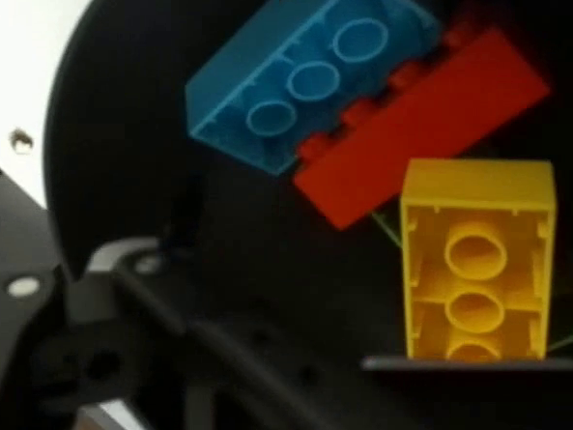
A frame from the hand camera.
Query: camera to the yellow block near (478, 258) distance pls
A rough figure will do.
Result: The z-distance from the camera to the yellow block near (478, 258) is 166 mm.
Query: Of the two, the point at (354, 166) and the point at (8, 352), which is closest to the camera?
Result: When the point at (354, 166) and the point at (8, 352) are compared by distance to the camera, the closer is the point at (8, 352).
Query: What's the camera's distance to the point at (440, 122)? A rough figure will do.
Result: The estimated depth of the point at (440, 122) from the camera is 160 mm.
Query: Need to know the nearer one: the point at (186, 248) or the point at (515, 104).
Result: The point at (186, 248) and the point at (515, 104) differ in depth, and the closer of them is the point at (186, 248).
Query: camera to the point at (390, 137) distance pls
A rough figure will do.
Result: From where the picture was taken, the point at (390, 137) is about 164 mm away.
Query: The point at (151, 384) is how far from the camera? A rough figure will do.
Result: The point at (151, 384) sits 116 mm from the camera.
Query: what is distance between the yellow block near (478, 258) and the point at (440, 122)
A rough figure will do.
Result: From the yellow block near (478, 258) to the point at (440, 122) it is 33 mm.
